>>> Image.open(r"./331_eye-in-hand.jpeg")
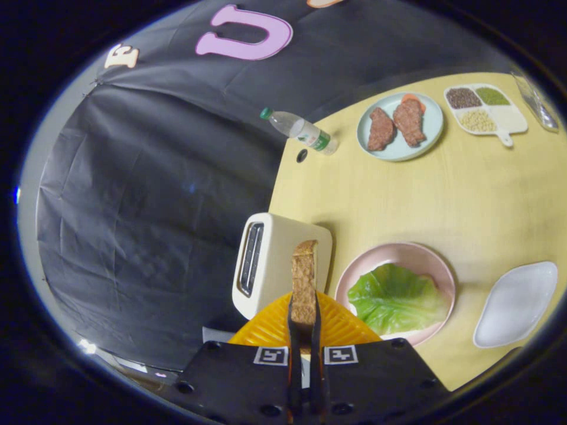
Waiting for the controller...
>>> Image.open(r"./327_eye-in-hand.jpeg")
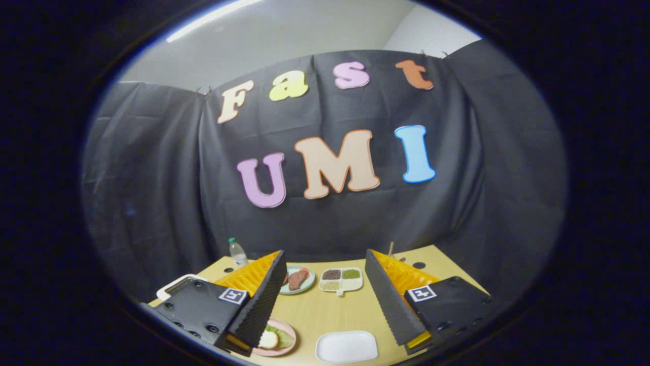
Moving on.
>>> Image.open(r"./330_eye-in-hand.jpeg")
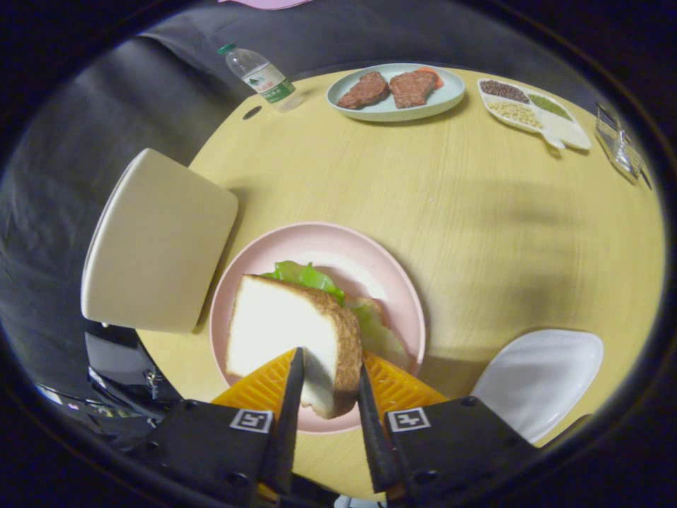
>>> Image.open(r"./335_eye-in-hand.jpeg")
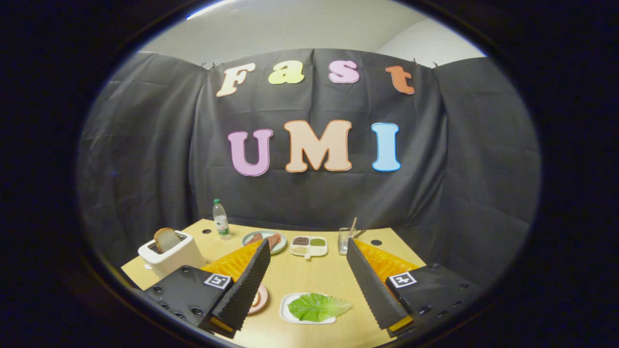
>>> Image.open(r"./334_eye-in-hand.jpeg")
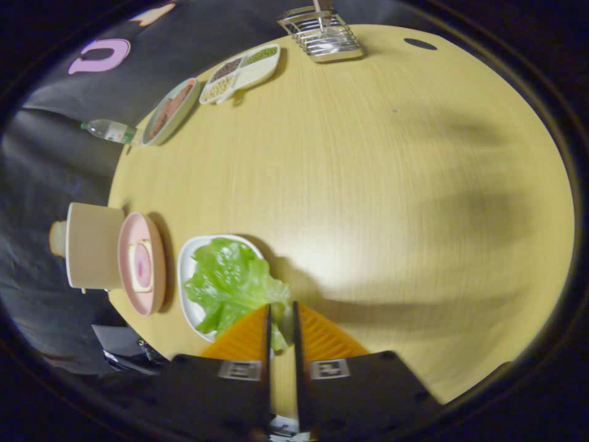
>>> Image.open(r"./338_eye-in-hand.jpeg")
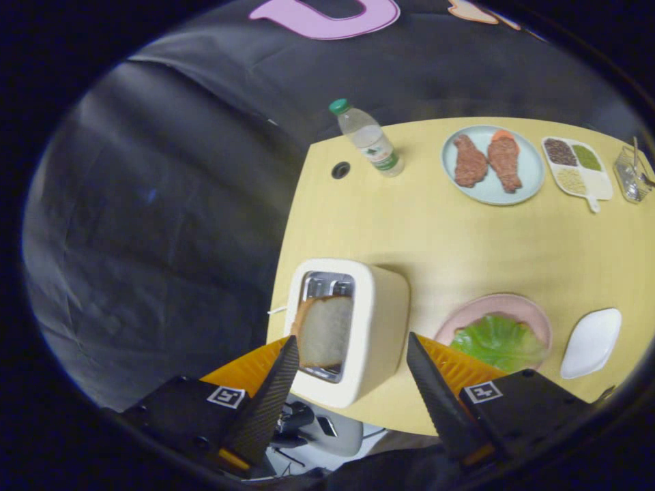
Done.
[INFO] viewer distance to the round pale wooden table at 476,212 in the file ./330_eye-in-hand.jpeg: 17.1 cm
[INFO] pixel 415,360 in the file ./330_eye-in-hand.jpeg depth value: 13.4 cm
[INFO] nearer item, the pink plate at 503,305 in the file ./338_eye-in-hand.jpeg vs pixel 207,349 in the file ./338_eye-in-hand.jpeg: the pink plate at 503,305 in the file ./338_eye-in-hand.jpeg
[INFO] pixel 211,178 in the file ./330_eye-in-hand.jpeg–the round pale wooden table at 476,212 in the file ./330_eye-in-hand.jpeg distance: 44.1 cm
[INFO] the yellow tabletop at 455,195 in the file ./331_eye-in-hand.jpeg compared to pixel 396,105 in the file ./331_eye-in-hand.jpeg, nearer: the yellow tabletop at 455,195 in the file ./331_eye-in-hand.jpeg
